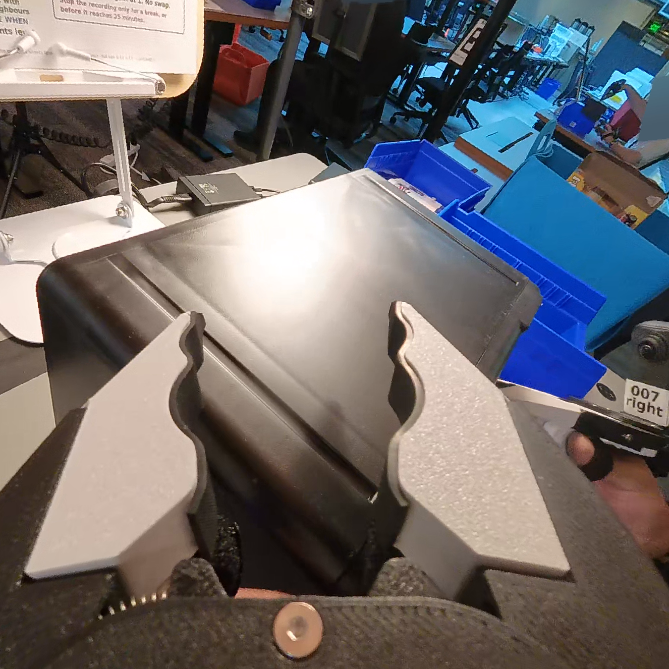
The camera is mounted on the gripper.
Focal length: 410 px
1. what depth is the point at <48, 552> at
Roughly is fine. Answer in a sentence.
I'd estimate 6 cm.
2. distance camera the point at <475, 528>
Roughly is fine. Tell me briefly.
Somewhere near 7 cm.
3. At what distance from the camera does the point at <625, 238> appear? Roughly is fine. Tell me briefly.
88 cm, roughly.
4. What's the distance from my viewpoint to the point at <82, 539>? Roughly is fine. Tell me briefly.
Close to 6 cm.
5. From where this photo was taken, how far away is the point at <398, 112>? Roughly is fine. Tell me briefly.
About 432 cm.
